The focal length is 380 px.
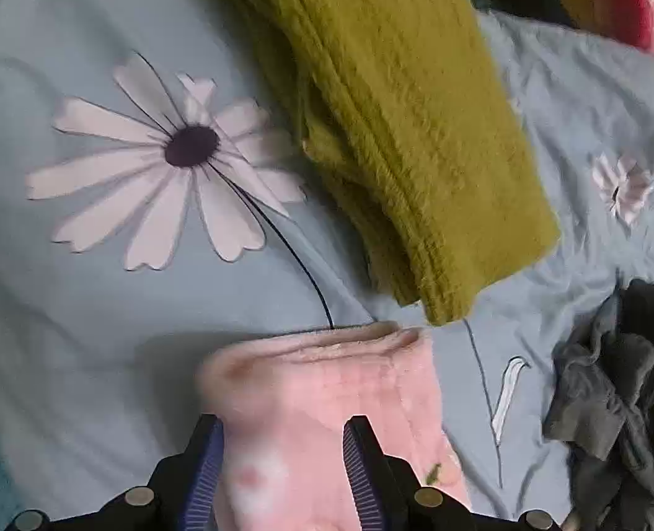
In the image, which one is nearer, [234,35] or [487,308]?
[234,35]

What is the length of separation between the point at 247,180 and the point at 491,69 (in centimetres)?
21.5

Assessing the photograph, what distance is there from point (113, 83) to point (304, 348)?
7.24 inches

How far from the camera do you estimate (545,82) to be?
0.398m

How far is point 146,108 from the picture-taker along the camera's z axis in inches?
7.07

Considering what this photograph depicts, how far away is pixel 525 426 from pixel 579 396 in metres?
0.086

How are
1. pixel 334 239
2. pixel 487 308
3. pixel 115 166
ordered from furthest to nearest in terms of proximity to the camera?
pixel 487 308, pixel 334 239, pixel 115 166

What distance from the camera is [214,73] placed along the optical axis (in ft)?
0.663

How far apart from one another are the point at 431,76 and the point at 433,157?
0.194 ft

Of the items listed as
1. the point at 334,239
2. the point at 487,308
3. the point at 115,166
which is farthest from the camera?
the point at 487,308

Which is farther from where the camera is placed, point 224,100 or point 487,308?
point 487,308

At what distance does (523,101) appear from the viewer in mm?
382

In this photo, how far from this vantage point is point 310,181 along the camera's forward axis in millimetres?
220

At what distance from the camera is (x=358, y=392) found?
19.5 cm

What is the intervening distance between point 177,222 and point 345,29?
145 mm

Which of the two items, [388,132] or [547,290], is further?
[547,290]

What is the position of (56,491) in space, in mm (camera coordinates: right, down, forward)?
(-133, 110, 128)

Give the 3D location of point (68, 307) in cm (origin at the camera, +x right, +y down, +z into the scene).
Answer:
(-12.1, 1.6, 14.9)

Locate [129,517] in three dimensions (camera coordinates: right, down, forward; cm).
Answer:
(-4.0, 5.1, 5.8)

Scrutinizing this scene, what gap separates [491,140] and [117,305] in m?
0.249

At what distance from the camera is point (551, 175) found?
38.4 centimetres

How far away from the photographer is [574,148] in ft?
1.341

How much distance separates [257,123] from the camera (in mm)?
210
